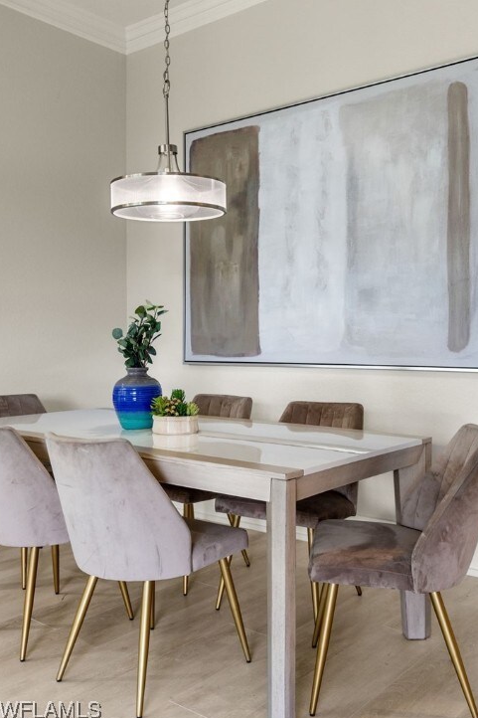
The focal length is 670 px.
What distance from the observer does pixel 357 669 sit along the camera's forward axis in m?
2.20

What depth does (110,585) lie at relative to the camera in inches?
116

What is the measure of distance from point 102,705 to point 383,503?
184 cm

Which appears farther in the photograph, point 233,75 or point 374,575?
point 233,75

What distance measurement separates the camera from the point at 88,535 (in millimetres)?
1957

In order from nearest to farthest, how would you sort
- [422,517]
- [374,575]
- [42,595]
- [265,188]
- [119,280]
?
[374,575], [422,517], [42,595], [265,188], [119,280]

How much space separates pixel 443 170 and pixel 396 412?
3.80 feet

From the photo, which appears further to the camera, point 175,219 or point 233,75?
point 233,75

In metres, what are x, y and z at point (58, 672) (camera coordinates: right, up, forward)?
(-0.57, -0.99, 2.13)

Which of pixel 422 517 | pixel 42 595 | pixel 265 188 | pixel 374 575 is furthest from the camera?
pixel 265 188

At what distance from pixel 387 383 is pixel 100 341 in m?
1.99

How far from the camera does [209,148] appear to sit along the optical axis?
407 cm

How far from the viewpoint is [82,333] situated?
4314 millimetres

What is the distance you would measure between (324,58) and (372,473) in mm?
2374

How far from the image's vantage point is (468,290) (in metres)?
3.03

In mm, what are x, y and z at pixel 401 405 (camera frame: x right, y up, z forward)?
(792, -224, 3287)

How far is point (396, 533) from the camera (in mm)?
2199

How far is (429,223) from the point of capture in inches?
124

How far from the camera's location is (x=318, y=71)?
3566 millimetres

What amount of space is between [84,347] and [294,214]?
1.62 meters

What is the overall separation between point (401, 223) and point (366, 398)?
0.88m

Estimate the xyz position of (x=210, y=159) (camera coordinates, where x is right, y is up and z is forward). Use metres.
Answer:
(-0.17, 1.20, 4.06)

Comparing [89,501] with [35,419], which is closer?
[89,501]
